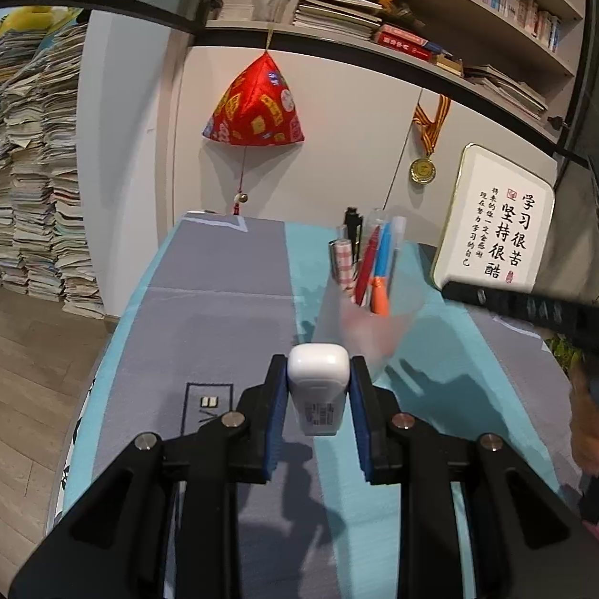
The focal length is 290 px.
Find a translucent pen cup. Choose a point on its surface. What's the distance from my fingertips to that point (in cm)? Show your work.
Where the fingertips would meet: pixel (321, 367), depth ≈ 13.1 cm
Translucent pen cup: pixel (369, 335), depth ≈ 20.4 cm
Ahead = object depth − fingertip depth = 20.4 − 13.1 = 7.3 cm
Right of the fingertips ≈ 3.4 cm
Down from the fingertips ≈ -0.3 cm
Straight-line distance = √(ahead² + right² + down²) = √(7.3² + 3.4² + (-0.3)²) = 8.1 cm
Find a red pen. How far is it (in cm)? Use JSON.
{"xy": [366, 264], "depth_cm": 22.0}
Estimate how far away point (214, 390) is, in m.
0.217
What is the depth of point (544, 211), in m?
0.376
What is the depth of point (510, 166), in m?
0.369
